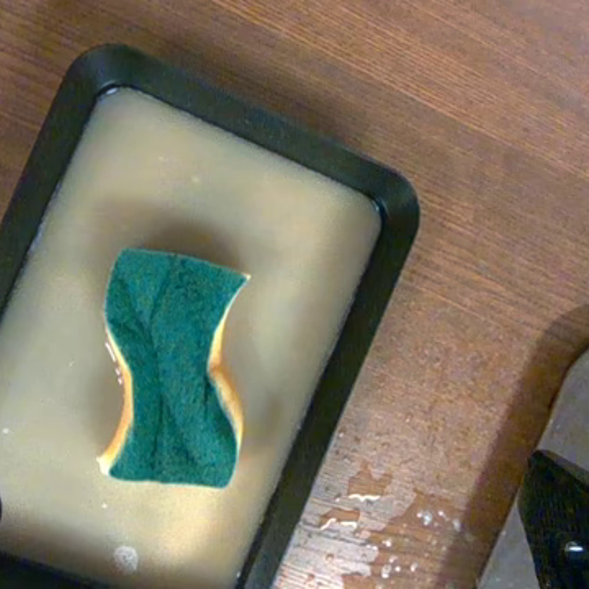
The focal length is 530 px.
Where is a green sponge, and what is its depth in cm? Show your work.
Pixel: (172, 368)
Opposite edges: (166, 484), (178, 253)
Apparent size = sqrt((178 - 166)**2 + (484 - 253)**2) = 231 px
Physical size ~ 11.6 cm
Distance = focal length * physical size / apparent size = 530 * 11.6 / 231 = 26.6 cm
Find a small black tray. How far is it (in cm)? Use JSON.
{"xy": [393, 215], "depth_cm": 29.4}
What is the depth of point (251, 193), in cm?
30.0
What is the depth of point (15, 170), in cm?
28.9
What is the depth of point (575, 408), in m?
0.332
